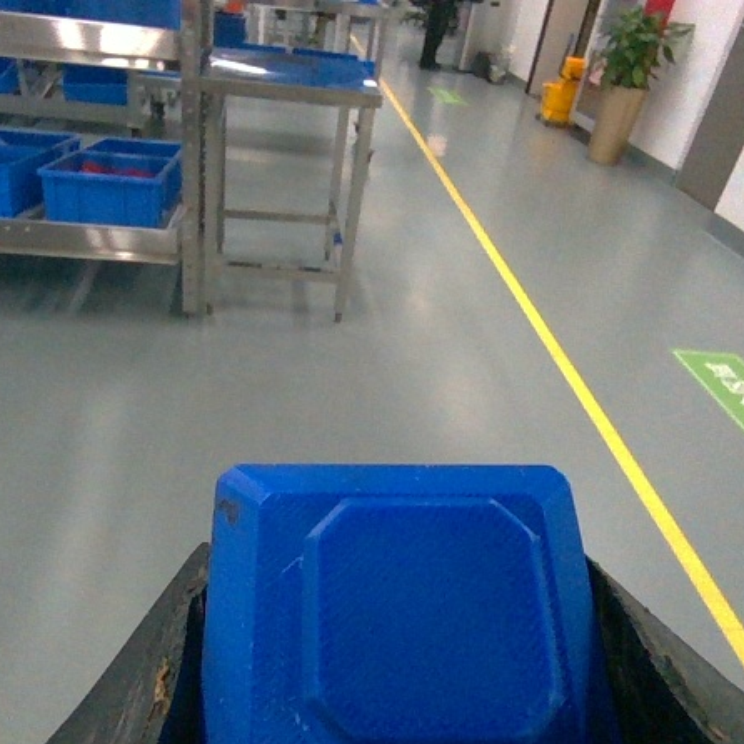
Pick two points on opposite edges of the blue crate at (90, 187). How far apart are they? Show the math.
Actual size ≈ 34.4 cm
Opposite edges: (45, 185), (166, 192)
Apparent size = √((166 - 45)² + (192 - 185)²) = 121 px
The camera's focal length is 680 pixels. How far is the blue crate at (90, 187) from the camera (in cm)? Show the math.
Distance from the camera = focal length · actual size / apparent size = 680 · 34.4 / 121 = 193.3 cm
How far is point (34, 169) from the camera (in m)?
2.186
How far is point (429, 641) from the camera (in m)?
0.071
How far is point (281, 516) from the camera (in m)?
0.075
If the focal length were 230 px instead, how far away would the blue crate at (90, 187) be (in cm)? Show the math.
Distance from the camera = focal length · actual size / apparent size = 230 · 34.4 / 121 = 65.4 cm
